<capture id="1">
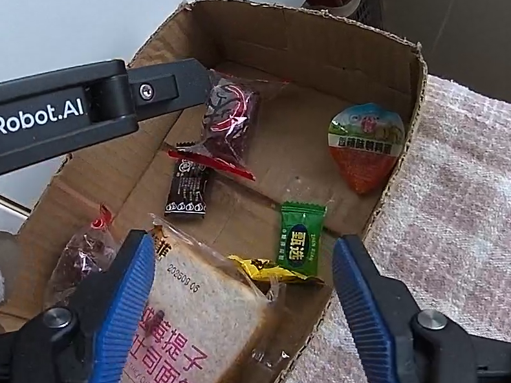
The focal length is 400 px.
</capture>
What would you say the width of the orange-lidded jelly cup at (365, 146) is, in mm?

About 41 millimetres.

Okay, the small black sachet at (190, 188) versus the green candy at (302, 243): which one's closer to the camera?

The green candy.

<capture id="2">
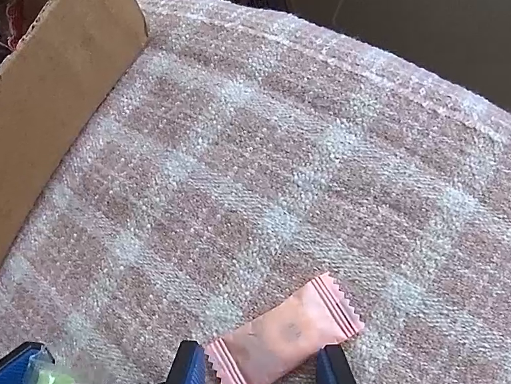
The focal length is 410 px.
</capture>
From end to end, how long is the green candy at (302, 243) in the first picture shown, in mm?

About 39 millimetres.

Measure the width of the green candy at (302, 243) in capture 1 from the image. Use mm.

About 22 millimetres.

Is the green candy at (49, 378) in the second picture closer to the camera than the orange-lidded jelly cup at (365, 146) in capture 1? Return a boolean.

True

